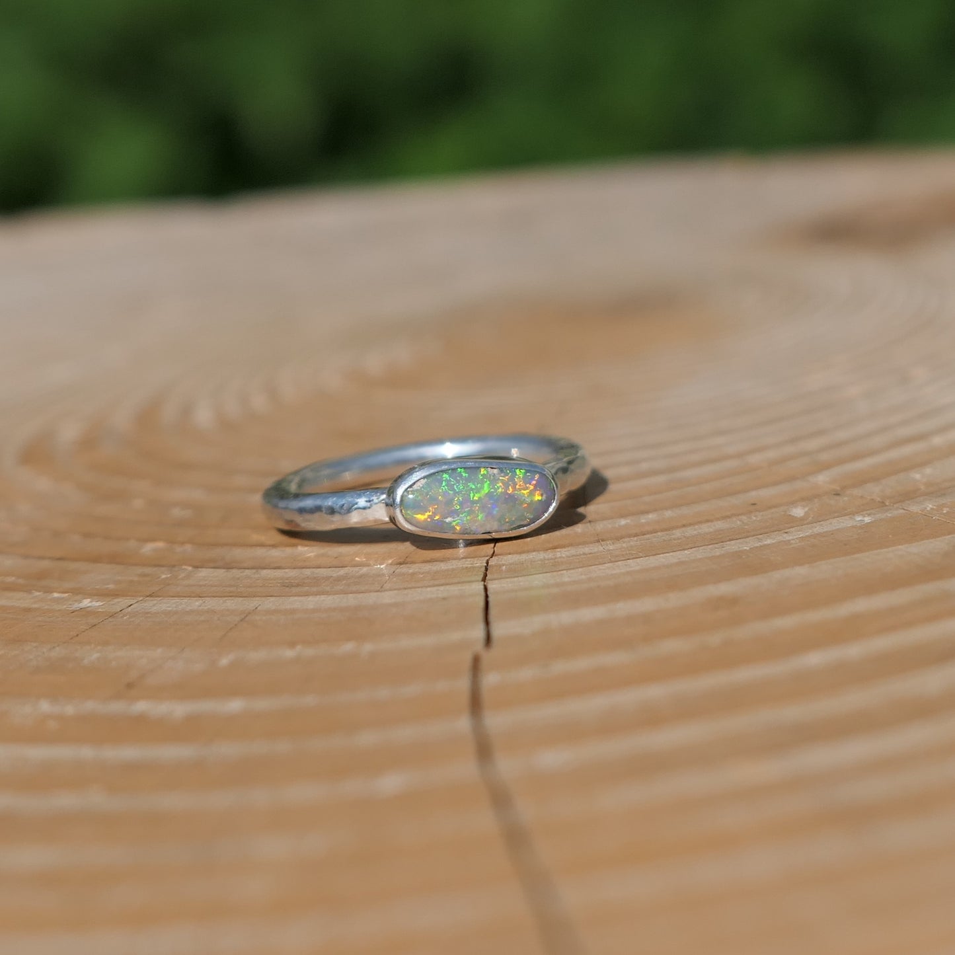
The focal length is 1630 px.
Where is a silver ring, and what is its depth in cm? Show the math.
Pixel: (437, 486)
Endpoints: (264, 503), (588, 474)
Apparent size = sqrt((588 - 264)^2 + (503 - 474)^2) = 325 px
Physical size: about 2.0 cm
Distance from the camera = focal length * physical size / apparent size = 1630 * 2.0 / 325 = 10.0 cm
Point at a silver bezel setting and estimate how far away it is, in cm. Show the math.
Pixel: (465, 463)
Endpoints: (385, 499), (557, 492)
Apparent size = sqrt((557 - 385)^2 + (499 - 492)^2) = 172 px
Physical size: about 1.1 cm
Distance from the camera = focal length * physical size / apparent size = 1630 * 1.1 / 172 = 10.4 cm
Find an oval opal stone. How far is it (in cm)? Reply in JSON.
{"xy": [478, 499], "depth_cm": 10.0}
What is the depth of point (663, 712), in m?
0.077
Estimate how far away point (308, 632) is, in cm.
8.7
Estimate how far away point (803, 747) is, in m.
0.075
